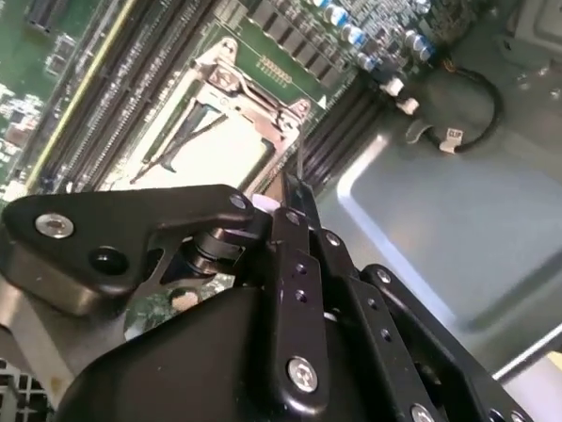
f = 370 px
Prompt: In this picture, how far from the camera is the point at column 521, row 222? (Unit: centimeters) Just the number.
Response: 17.9

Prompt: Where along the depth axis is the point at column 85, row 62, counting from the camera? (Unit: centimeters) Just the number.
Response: 15.4

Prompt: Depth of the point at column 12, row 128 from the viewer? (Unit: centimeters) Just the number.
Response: 16.0

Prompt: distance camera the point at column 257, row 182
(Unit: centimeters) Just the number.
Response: 23.0

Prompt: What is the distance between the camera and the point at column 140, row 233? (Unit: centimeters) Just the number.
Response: 7.9

